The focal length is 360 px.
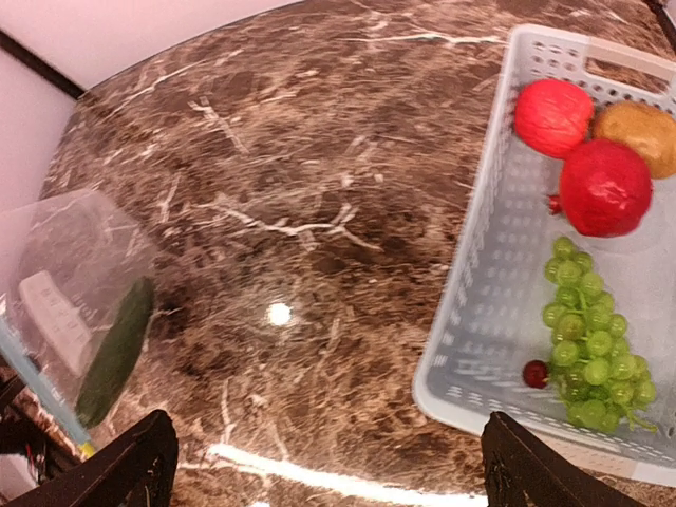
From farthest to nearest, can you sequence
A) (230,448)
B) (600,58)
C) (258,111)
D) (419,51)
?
(258,111) → (419,51) → (230,448) → (600,58)

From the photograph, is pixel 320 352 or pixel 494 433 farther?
pixel 320 352

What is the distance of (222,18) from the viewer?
1.714 ft

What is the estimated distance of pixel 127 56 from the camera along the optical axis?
2.008ft

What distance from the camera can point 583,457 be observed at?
138mm

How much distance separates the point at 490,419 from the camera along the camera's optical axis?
9.1cm

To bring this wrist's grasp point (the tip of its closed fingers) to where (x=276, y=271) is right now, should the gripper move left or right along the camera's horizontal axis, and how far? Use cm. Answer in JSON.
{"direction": "left", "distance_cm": 4.9}

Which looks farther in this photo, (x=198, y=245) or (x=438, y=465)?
(x=198, y=245)

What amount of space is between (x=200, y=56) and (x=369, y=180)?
395 millimetres

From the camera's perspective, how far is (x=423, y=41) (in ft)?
1.157

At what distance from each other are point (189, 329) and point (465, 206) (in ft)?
0.959

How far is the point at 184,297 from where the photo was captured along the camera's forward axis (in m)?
0.367

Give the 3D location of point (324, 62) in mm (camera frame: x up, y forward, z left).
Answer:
(230, 394, 4)

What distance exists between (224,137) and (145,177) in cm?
14.1

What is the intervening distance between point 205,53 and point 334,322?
0.478 meters

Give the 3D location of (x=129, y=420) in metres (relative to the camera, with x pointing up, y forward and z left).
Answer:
(-0.196, 0.351, 0.234)

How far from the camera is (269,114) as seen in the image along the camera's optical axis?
39.9 centimetres

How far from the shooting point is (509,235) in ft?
0.866

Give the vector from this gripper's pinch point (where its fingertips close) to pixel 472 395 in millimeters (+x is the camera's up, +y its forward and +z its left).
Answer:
(-43, 123, -96)

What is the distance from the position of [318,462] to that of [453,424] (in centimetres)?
14.8

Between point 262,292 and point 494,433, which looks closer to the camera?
point 494,433

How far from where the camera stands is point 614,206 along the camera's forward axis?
0.604 feet

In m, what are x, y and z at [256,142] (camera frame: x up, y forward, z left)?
(0.127, 0.393, 0.082)

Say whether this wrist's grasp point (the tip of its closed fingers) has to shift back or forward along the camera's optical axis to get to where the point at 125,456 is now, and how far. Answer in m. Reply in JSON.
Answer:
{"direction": "back", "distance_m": 0.027}

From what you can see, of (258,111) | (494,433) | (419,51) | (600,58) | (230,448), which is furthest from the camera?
(258,111)

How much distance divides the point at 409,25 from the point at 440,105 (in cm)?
13.6

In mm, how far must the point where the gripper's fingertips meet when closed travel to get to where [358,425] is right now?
194
